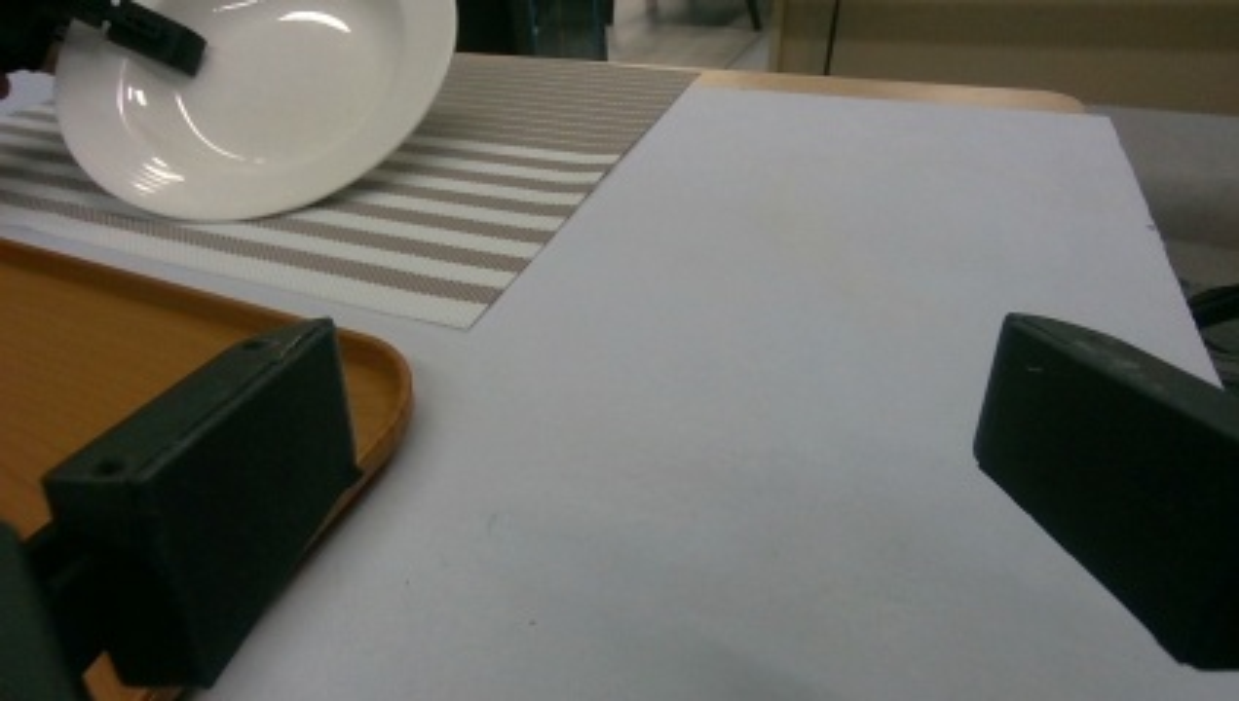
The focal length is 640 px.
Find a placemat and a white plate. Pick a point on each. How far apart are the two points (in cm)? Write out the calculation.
Placemat: pixel (419, 240), depth ~ 27.7 cm
White plate: pixel (226, 144), depth ~ 33.2 cm
Difference across the image ~ 13.4 cm
Depth difference = 33.2 - 27.7 = 5.5 cm
Distance = sqrt(difference across the image**2 + depth difference**2) = sqrt(13.4**2 + 5.5**2) = 14.5 cm
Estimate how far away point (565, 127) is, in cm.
36.9
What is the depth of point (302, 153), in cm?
33.0
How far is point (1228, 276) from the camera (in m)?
1.417
